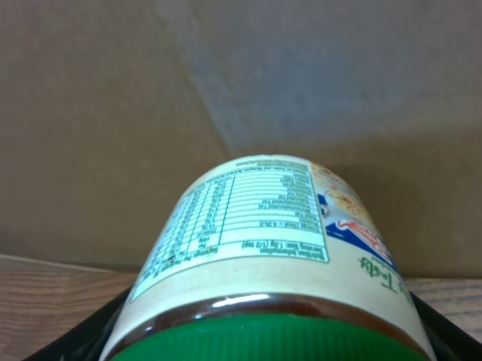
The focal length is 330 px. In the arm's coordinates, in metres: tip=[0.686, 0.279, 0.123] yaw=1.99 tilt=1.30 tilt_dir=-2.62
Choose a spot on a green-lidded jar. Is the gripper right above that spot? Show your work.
Green-lidded jar: at (270, 282)
Where the gripper would land: (272, 298)
Offset right in the image ≈ 0.011 m
Offset up in the image ≈ -0.016 m, after correcting for the viewing angle (in raw pixels, the point is above the landing spot)
Image right, in the arm's axes = (cos(yaw), sin(yaw)) = (cos(1.99), sin(1.99)) = (-0.407, 0.913)
Image up, in the arm's axes = (-sin(yaw), cos(yaw)) = (-0.913, -0.407)
Move = offset right · image right + offset up · image up = 0.011 · (-0.407, 0.913) + (-0.016) · (-0.913, -0.407) = (0.010, 0.017) m
Target = tip + move = (0.686, 0.279) + (0.010, 0.017) = (0.696, 0.296) m
Length of the move = √(0.010² + 0.017²) = 0.01972 m
Lined up (within 0.02 m)? 0.01972 < 0.02, so yes
